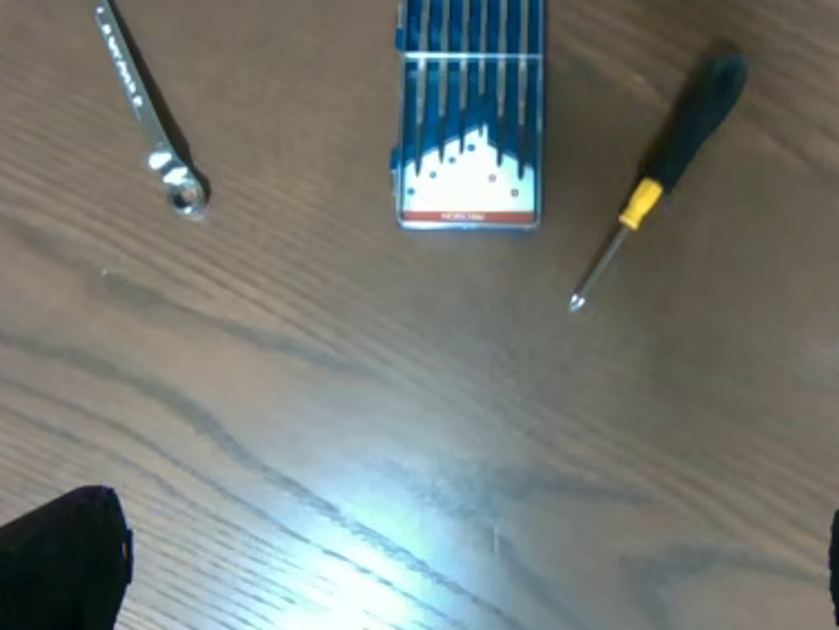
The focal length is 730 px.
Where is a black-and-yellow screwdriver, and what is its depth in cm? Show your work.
Position in the image: (715, 85)
Edges: (570, 306), (738, 54)
Size in pixels = √((738 - 570)² + (306 - 54)²) = 303 px
Real size ≈ 15.5 cm
Depth = focal length · real size / size in pixels = 730 · 15.5 / 303 = 37.3 cm
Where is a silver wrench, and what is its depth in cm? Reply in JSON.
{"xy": [188, 190], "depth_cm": 36.2}
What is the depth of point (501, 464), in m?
0.353
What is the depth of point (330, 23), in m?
0.375
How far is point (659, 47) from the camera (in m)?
0.371
